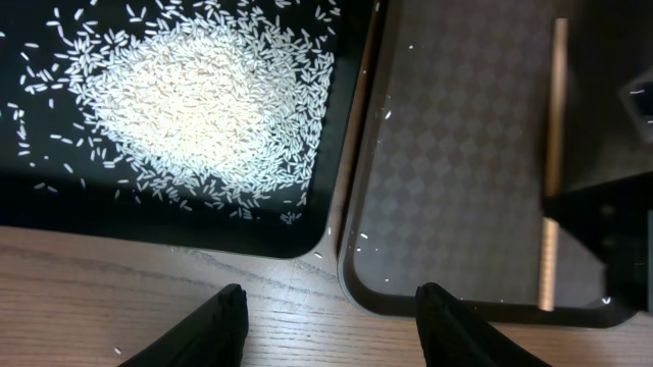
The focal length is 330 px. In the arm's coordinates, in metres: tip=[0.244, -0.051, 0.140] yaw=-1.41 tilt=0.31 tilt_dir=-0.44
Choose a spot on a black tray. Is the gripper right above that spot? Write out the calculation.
Black tray: at (80, 210)
Spot straight below the gripper: (291, 190)
Error right in the image: about -0.137 m
Error up in the image: about -0.008 m
Image right, in the arm's axes = (cos(yaw), sin(yaw)) = (cos(-1.41), sin(-1.41)) = (0.160, -0.987)
Image up, in the arm's axes = (-sin(yaw), cos(yaw)) = (0.987, 0.160)
Move = error right * image right + error up * image up = -0.137 * (0.160, -0.987) + (-0.008) * (0.987, 0.160) = (-0.030, 0.134) m
New position = tip + move = (0.244, -0.051) + (-0.030, 0.134) = (0.214, 0.083) m
Distance to move = sqrt((-0.030)^2 + 0.134^2) = 0.137 m
Lined up (within 0.02 m)? 0.137 >= 0.02, so no
